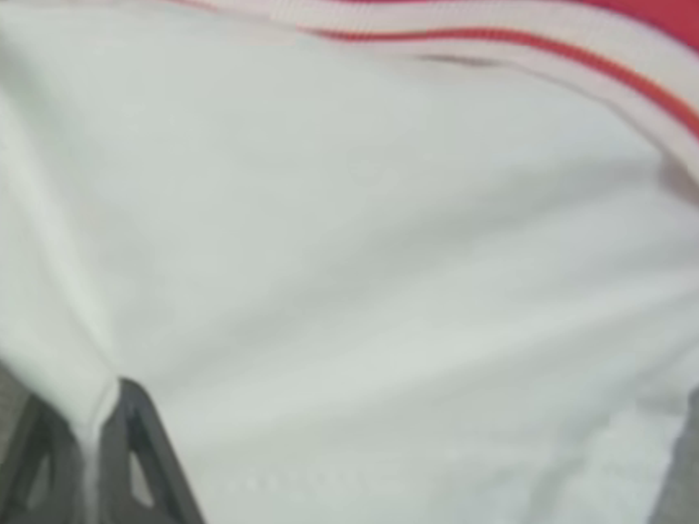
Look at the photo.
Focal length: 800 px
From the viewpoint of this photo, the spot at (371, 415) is 5 inches away.
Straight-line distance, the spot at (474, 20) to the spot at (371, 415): 3 inches.
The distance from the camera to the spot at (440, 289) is 5 inches.
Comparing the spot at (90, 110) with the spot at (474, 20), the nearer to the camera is the spot at (90, 110).
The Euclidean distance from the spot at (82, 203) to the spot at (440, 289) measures 2 inches.
